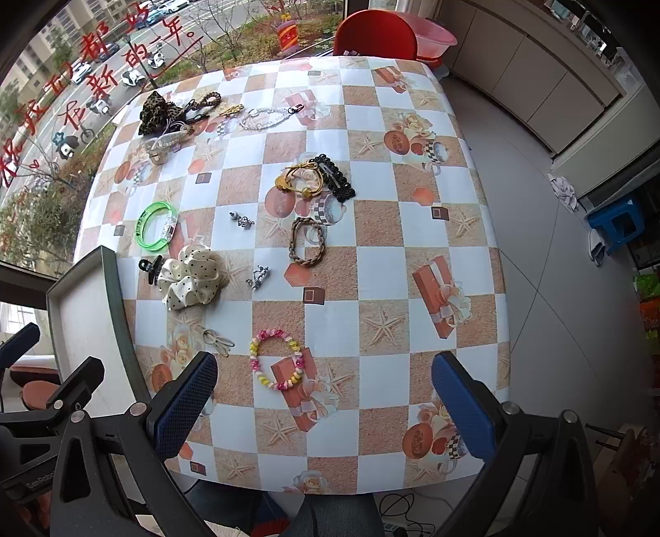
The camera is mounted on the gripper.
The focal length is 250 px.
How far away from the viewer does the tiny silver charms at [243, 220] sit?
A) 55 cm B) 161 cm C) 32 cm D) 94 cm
C
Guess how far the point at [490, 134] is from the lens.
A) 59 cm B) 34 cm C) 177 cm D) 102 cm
D
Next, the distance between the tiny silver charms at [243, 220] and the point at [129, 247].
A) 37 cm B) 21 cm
B
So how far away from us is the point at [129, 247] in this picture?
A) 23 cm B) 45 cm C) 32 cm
C
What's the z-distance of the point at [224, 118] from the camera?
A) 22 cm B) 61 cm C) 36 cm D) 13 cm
C
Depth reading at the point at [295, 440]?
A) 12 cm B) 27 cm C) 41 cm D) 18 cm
B
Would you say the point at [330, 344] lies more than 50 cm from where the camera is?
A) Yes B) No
B
